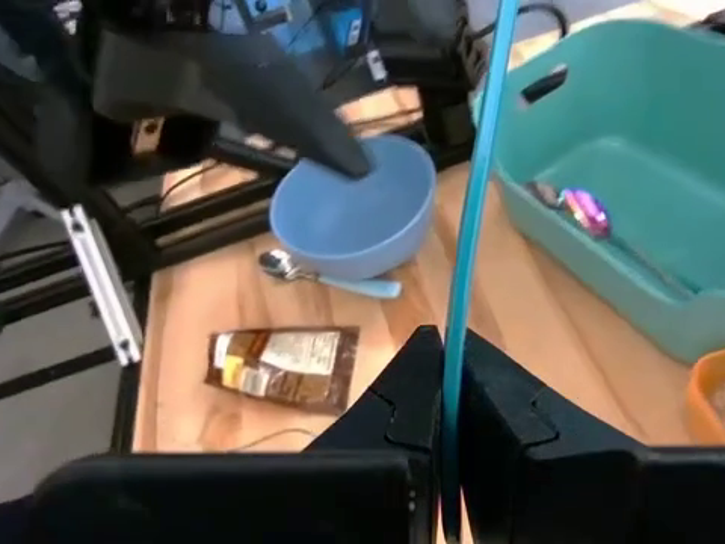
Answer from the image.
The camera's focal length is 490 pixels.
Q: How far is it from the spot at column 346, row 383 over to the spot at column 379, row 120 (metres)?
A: 0.35 meters
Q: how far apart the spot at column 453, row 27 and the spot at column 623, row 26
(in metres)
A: 0.15 meters
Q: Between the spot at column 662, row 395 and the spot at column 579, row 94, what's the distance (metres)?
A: 0.27 meters
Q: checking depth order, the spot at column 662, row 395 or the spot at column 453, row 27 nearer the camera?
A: The spot at column 662, row 395
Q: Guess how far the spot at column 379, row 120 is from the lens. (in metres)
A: 0.61 meters
